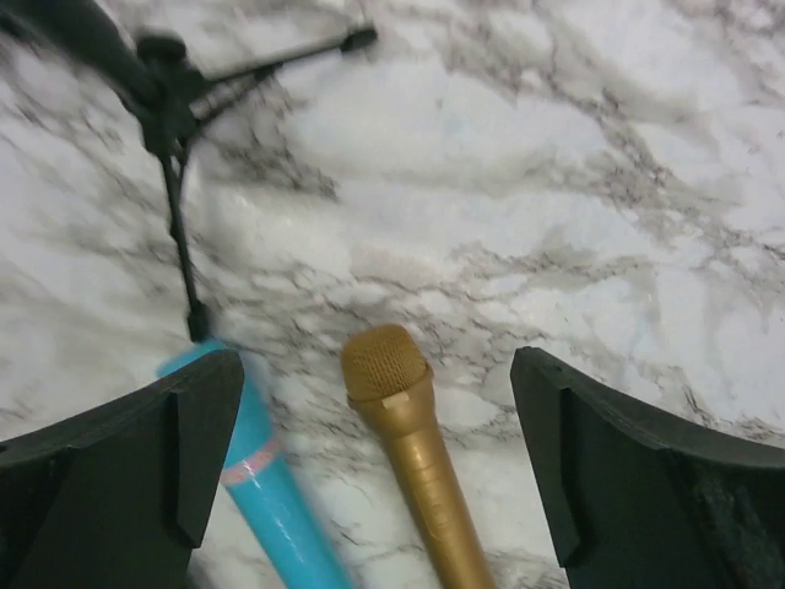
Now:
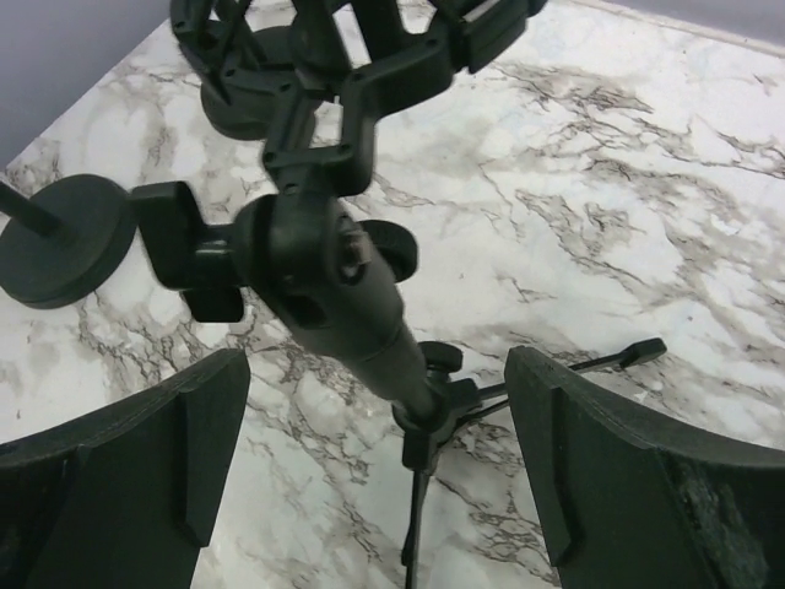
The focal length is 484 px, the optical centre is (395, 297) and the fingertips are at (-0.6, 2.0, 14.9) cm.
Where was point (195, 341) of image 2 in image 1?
out of view
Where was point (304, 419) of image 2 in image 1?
[35, 101]
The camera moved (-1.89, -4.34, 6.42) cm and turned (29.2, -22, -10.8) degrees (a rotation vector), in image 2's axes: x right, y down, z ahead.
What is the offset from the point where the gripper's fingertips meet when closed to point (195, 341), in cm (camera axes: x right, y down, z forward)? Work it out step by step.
Match in image 1: out of view, so can't triangulate
Depth ≈ 30.1 cm
Right of the camera ≈ -12.6 cm
Down from the camera ≈ 2.8 cm
From the fingertips = (right, down, depth) - fingertips = (-12.6, 2.8, 30.1) - (-0.6, 2.0, 14.9) = (-12.0, 0.8, 15.2) cm
Between the fingers? no
